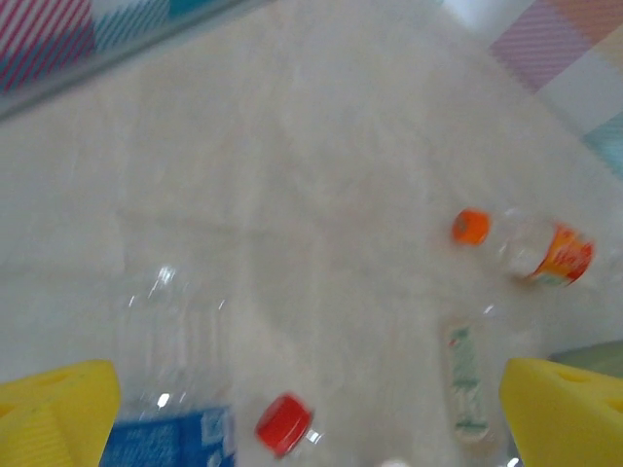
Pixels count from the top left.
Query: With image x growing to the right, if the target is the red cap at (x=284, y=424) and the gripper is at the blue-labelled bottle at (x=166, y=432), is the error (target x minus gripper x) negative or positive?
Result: positive
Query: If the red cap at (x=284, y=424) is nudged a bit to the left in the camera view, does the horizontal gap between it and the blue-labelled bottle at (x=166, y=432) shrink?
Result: yes
